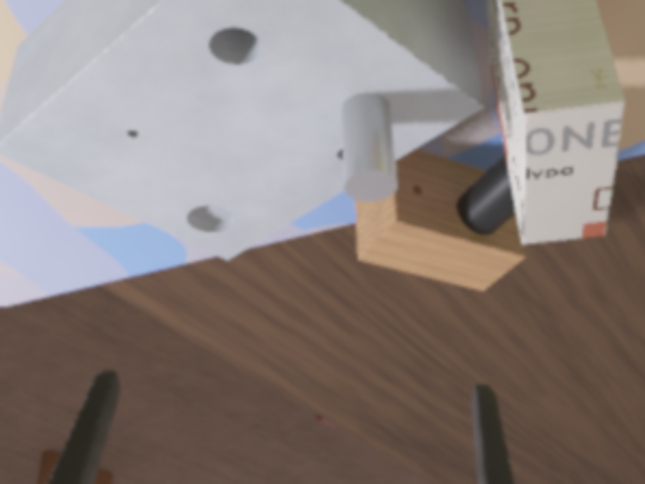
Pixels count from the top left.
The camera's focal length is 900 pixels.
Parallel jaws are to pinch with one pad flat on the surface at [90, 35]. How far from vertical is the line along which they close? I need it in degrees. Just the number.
90

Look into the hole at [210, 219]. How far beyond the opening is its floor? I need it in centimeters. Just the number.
0.6

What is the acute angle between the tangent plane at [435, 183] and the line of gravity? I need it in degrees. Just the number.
0

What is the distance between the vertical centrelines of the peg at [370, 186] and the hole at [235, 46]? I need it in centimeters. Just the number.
5.7

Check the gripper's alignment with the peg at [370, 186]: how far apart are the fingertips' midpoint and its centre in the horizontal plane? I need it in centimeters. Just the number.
12.5

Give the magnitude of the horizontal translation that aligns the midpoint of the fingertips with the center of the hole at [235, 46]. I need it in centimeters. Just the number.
9.2

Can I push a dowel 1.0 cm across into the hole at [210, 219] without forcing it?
yep

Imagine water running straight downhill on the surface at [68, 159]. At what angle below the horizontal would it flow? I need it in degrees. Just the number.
0

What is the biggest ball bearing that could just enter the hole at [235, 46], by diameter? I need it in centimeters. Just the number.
1.8

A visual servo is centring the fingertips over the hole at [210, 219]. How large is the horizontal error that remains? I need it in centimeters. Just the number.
19.9

